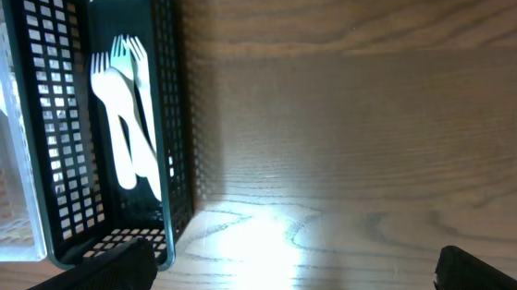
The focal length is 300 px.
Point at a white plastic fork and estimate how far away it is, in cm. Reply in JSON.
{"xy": [99, 59], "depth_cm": 33.1}
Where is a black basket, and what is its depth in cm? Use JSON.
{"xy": [65, 23], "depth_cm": 30.2}
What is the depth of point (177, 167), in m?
0.314
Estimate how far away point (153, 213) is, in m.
0.365
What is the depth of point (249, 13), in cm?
32.3
